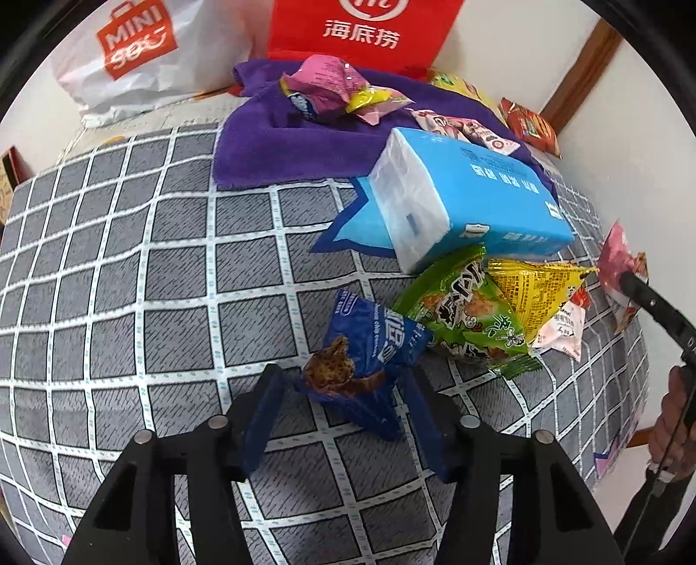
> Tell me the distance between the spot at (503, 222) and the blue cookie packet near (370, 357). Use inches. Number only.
4.1
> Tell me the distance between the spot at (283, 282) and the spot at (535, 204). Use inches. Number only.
7.1
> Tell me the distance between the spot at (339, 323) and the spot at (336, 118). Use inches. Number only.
7.6
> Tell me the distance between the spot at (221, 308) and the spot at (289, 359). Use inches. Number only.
1.7
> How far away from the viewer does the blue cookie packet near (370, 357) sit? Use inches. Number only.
4.5
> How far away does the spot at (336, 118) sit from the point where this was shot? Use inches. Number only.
8.0
